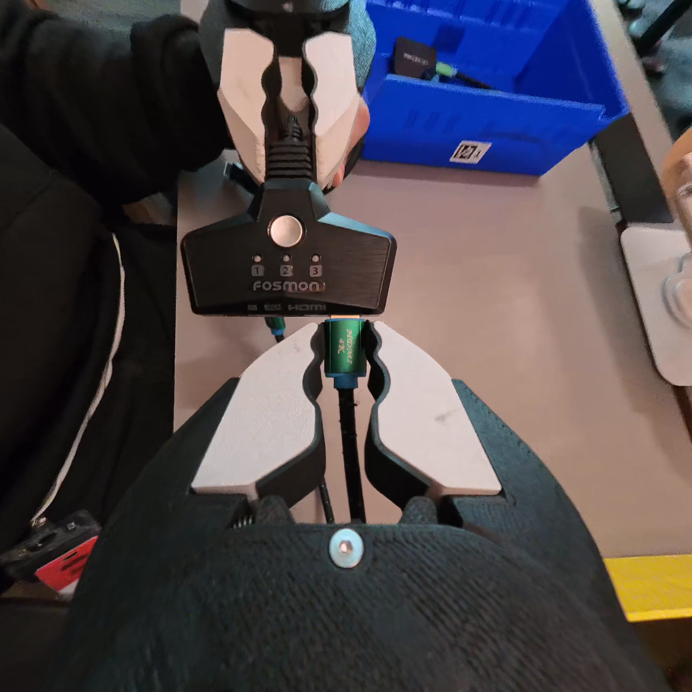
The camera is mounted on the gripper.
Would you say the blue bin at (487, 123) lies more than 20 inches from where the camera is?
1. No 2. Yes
1. No
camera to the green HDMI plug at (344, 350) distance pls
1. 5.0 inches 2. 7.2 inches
1. 5.0 inches
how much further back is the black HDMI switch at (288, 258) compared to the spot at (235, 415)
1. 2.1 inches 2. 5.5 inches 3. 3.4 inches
1. 2.1 inches
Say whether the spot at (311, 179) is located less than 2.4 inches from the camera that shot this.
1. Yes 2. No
2. No
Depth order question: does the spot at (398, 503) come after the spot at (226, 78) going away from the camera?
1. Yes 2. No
2. No
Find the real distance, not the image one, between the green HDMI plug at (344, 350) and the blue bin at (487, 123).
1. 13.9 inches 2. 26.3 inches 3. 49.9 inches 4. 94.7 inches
1. 13.9 inches
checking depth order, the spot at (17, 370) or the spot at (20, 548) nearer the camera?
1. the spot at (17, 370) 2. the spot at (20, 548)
1. the spot at (17, 370)
